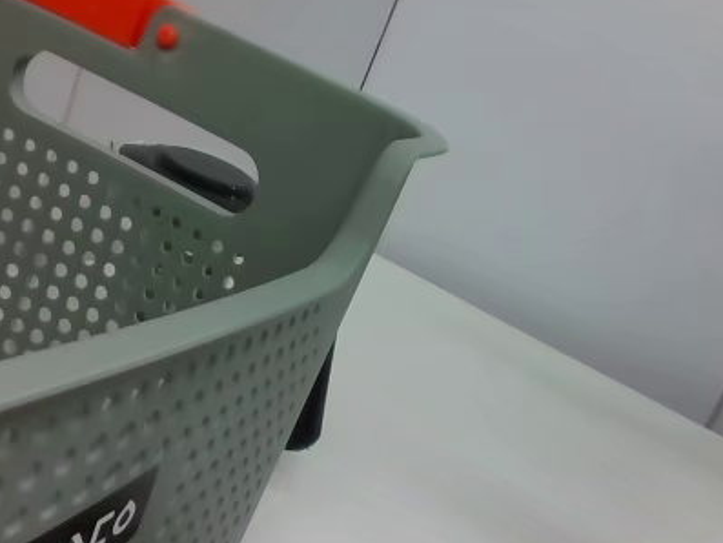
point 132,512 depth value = 25.4 centimetres
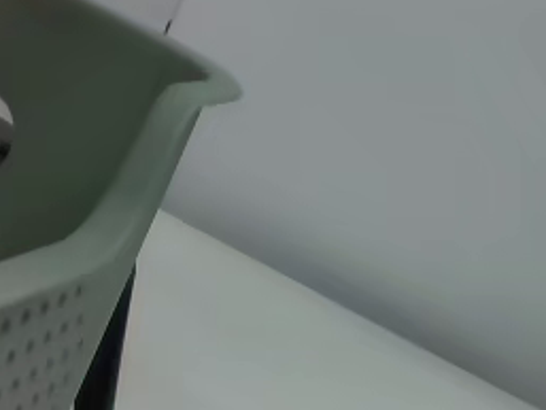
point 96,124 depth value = 37.9 centimetres
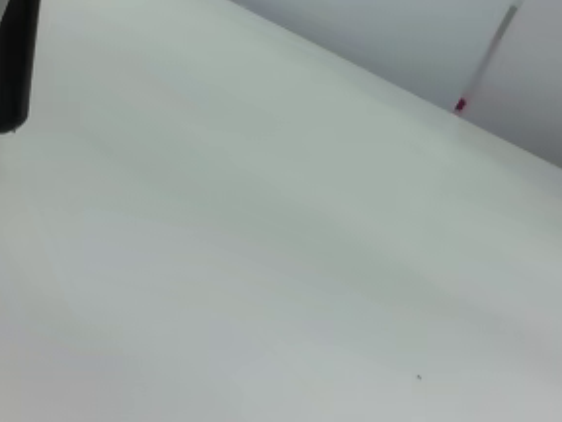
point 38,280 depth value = 43.6 centimetres
